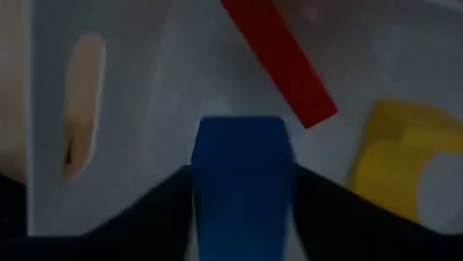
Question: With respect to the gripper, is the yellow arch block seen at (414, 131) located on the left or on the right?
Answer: right

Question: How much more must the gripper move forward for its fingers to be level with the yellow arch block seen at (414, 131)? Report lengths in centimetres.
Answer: 2.2 centimetres

